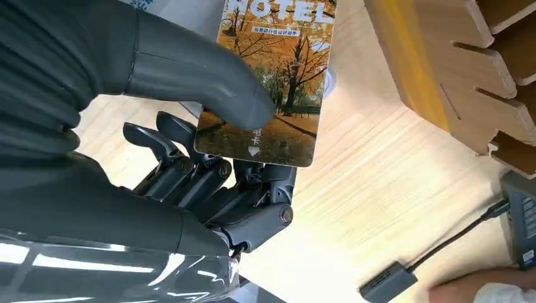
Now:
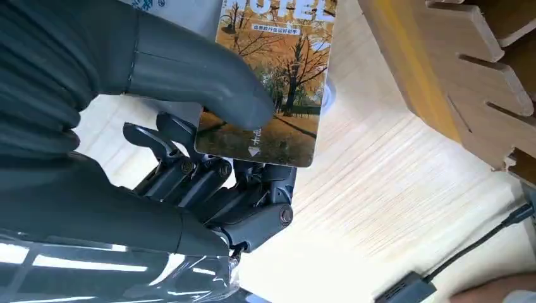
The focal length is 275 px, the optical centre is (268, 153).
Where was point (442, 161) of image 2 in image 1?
[429, 154]
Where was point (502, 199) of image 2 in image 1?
[482, 194]
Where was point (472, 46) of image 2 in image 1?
[466, 33]
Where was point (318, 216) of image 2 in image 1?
[311, 201]
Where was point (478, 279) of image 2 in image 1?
[457, 271]
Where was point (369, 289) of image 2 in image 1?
[355, 278]
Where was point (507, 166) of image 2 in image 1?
[490, 151]
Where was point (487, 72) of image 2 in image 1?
[478, 58]
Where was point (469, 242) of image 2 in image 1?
[451, 235]
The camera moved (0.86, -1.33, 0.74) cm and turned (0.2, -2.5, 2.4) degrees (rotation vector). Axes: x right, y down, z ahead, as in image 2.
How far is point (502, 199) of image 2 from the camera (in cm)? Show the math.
Match in image 1: (482, 194)
Lens distortion: small
Corrected for the turn = (482, 194) rotated by (-0.2, 2.5, -2.4) degrees = (504, 187)
Disparity in y = 187 - 199 = -12 px
Pixels from centre = 187 - 153 = 34 px
Depth = (focal length * move down - pixels from centre * move ahead) / disparity = (275 * (-1.33) - 34 * 0.74) / (-12) = (-365.75 - 25.16) / (-12) = -390.91 / (-12) = 32.6 cm
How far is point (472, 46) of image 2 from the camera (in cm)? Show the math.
Match in image 1: (466, 33)
Lens distortion: small
Corrected for the turn = (466, 33) rotated by (-0.2, 2.5, -2.4) degrees = (479, 22)
Disparity in y = 22 - 46 = -24 px
Pixels from centre = 22 - 153 = -131 px
Depth = (focal length * move down - pixels from centre * move ahead) / disparity = (275 * (-1.33) - (-131) * 0.74) / (-24) = (-365.75 - (-96.94)) / (-24) = -268.81 / (-24) = 11.2 cm
